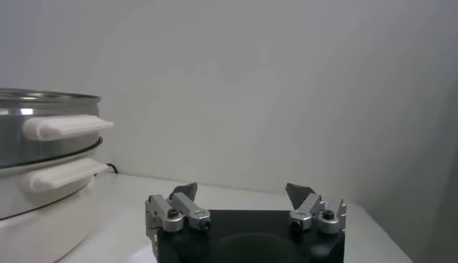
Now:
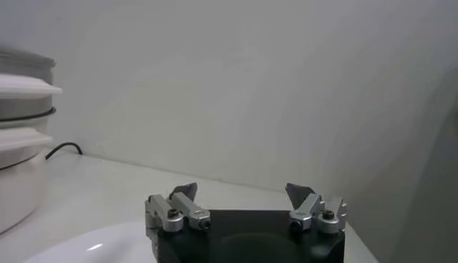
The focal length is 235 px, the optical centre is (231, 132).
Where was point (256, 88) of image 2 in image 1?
[277, 101]
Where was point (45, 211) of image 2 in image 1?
[99, 229]
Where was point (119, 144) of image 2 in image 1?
[151, 161]
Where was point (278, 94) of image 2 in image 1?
[298, 105]
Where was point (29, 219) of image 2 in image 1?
[88, 238]
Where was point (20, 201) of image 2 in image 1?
[82, 222]
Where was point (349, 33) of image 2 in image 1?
[364, 42]
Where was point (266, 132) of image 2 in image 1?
[289, 142]
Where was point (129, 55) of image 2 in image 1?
[156, 79]
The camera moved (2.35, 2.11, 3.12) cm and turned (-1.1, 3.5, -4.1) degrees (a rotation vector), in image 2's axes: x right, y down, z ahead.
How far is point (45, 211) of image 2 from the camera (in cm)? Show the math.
Match in image 1: (99, 229)
Lens distortion: small
Without the rotation = (99, 229) rotated by (1.1, -3.5, 4.1) degrees = (74, 217)
Disparity in x = 74 - 45 = 29 px
Pixels from centre = 74 - 231 = -157 px
Depth = (focal length · move right - pixels from centre · move ahead) / disparity = (235 · 2.35 - (-157) · 3.12) / 29 = (552.25 - (-489.84)) / 29 = 1042.09 / 29 = 35.9 cm
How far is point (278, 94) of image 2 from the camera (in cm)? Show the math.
Match in image 1: (298, 105)
Lens distortion: small
Without the rotation = (298, 105) rotated by (1.1, -3.5, 4.1) degrees = (285, 105)
Disparity in y = 105 - 94 = 11 px
Pixels from centre = 105 - 132 = -27 px
Depth = (focal length · move down - pixels from centre · move ahead) / disparity = (235 · 2.11 - (-27) · 3.12) / 11 = (495.85 - (-84.24)) / 11 = 580.09 / 11 = 52.7 cm
